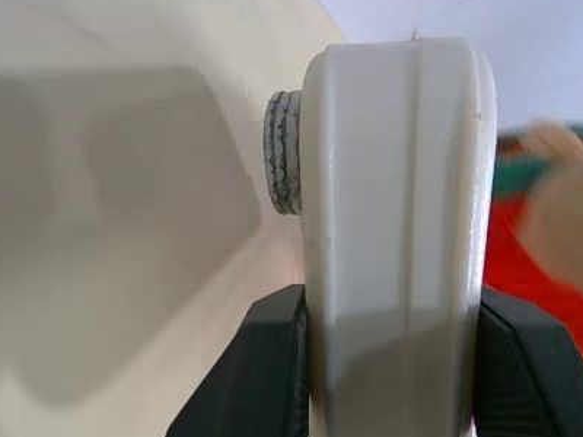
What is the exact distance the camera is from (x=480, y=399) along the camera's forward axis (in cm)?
8.2

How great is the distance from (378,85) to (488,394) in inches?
1.86

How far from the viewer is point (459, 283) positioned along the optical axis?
7.9 cm

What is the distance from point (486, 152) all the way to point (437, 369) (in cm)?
3.2

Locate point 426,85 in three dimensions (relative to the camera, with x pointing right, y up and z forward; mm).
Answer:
(19, 19, 81)

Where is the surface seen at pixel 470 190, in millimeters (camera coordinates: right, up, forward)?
(25, 4, 79)

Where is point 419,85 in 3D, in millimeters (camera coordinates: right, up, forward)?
(18, 19, 81)

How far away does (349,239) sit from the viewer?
0.082 meters

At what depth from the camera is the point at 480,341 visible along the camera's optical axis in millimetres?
82

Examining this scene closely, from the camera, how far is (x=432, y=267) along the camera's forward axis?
79mm

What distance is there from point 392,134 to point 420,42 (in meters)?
0.015

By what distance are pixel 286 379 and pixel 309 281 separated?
0.81 inches

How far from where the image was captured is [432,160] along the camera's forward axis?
8.0 cm

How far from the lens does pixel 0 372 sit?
113 millimetres

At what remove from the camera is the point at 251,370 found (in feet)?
0.229

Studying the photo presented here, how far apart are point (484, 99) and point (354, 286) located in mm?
33

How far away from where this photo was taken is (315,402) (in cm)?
8.8

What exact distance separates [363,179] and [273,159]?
19 millimetres
